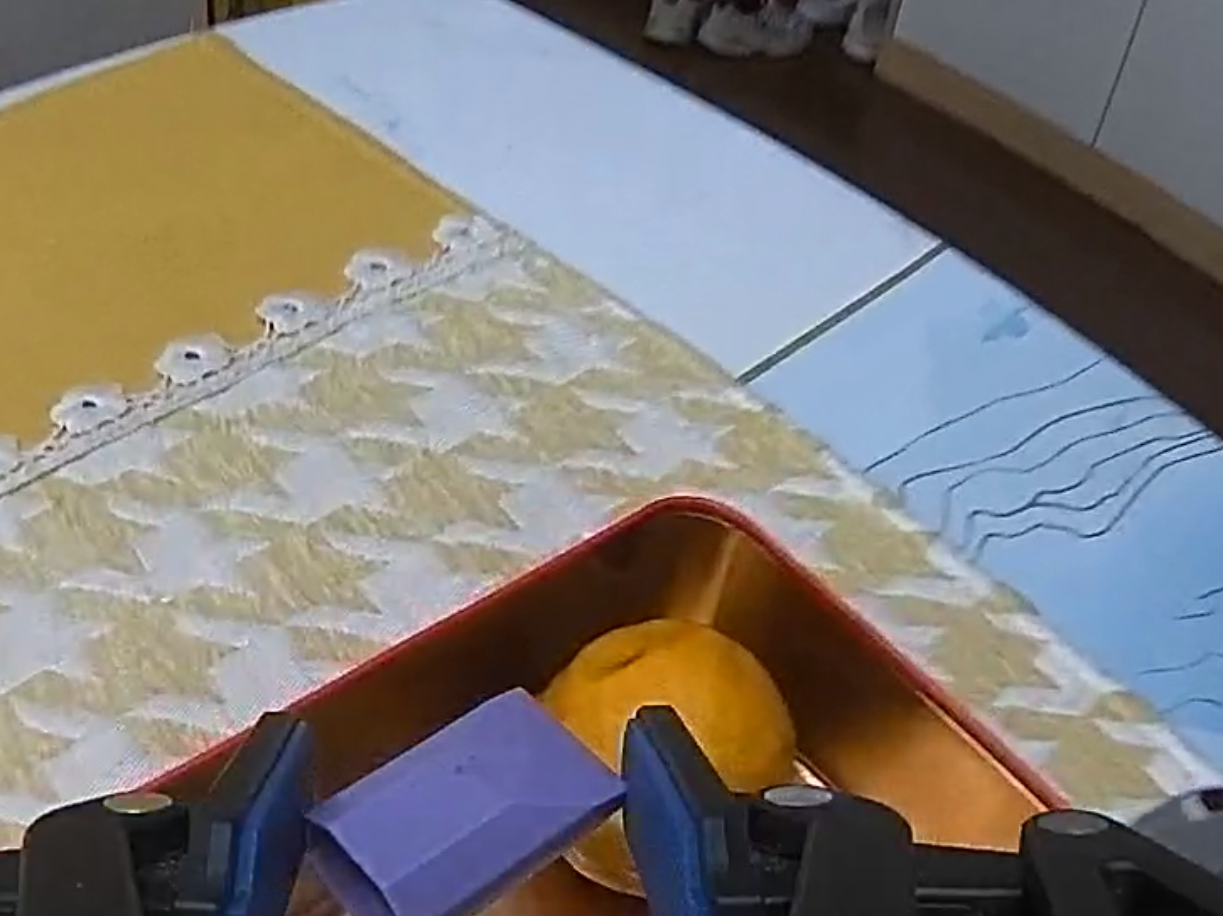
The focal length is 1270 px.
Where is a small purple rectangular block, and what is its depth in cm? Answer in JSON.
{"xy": [501, 788], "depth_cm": 14.6}
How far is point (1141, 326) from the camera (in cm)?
163.8
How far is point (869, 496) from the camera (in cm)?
34.8
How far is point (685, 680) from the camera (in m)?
0.23
